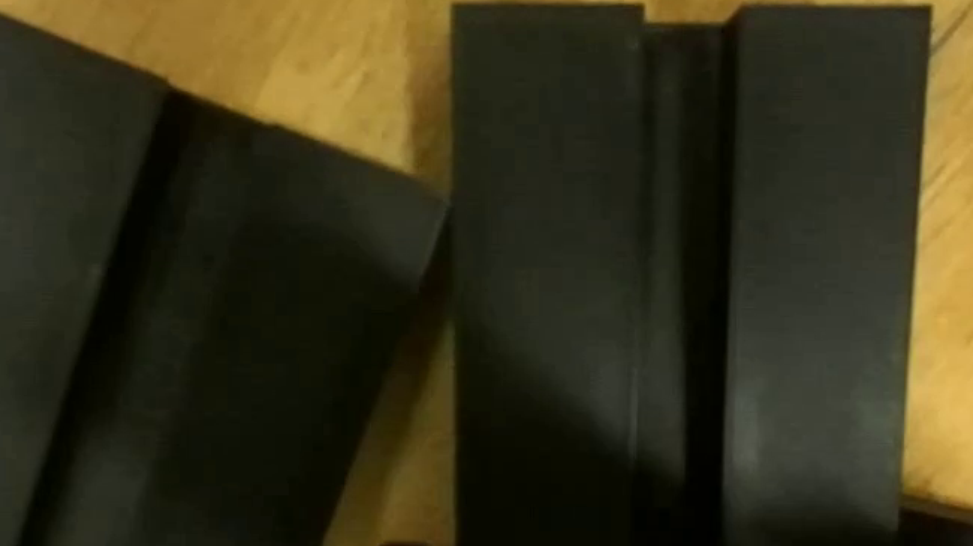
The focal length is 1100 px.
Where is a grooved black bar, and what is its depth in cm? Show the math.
Location: (831, 62)
Endpoints: (724, 410), (902, 414)
Apparent size = sqrt((902 - 724)^2 + (414 - 410)^2) = 178 px
Physical size ≈ 2.5 cm
Distance from the camera = focal length * physical size / apparent size = 1100 * 2.5 / 178 = 15.4 cm
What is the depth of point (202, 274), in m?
0.14
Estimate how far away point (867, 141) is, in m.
0.14
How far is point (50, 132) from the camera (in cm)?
13.3
